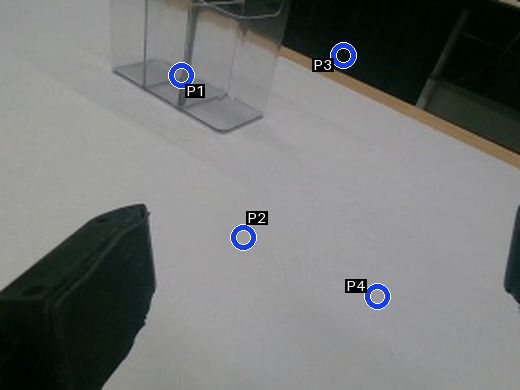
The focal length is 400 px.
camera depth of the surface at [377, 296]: 20.9 cm
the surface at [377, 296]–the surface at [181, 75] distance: 20.9 cm
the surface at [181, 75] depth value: 30.1 cm
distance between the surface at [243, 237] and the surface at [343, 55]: 205.1 cm
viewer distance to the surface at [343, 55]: 207.1 cm
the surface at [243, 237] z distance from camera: 22.3 cm
